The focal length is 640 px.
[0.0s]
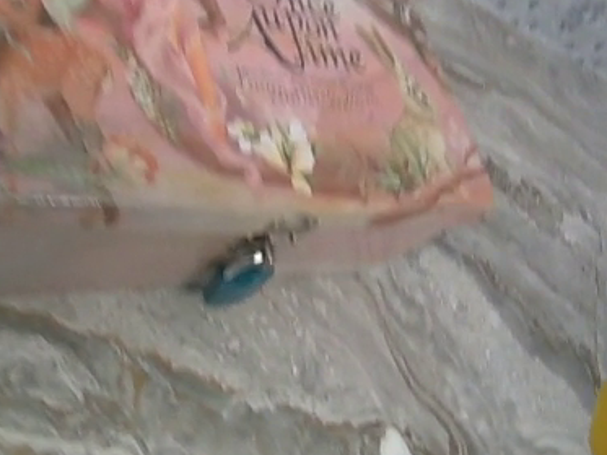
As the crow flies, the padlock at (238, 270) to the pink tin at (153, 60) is 87 mm.
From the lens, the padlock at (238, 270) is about 250 mm away.
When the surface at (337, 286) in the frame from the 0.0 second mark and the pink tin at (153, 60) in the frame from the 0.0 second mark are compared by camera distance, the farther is the surface at (337, 286) in the frame from the 0.0 second mark.
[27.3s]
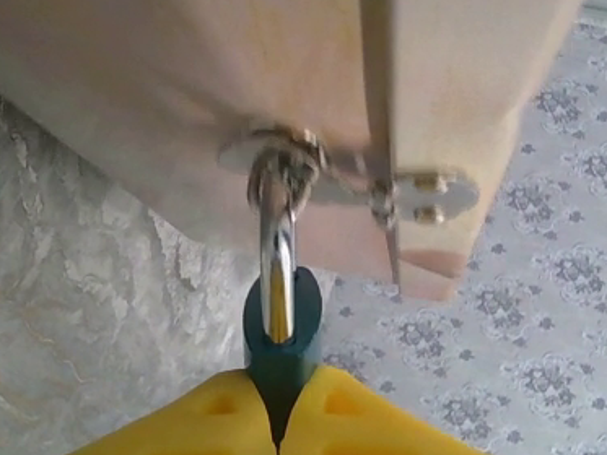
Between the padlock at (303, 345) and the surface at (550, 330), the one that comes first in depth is the padlock at (303, 345).
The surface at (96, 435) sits 242 mm from the camera.
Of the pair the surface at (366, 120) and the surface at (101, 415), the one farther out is the surface at (101, 415).
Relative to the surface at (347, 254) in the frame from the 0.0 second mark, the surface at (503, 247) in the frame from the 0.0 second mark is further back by 151 mm.
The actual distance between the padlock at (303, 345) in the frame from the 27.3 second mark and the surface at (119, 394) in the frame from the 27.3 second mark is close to 186 mm.
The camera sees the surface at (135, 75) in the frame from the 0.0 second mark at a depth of 204 mm.
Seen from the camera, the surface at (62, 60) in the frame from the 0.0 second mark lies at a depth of 187 mm.
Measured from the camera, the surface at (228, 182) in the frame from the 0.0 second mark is 209 mm away.
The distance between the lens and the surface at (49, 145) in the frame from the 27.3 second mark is 159 mm.
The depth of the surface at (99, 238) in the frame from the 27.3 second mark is 198 mm.
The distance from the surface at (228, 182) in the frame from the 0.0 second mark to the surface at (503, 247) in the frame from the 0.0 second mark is 291 mm.
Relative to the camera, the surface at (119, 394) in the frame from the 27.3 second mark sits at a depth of 249 mm.
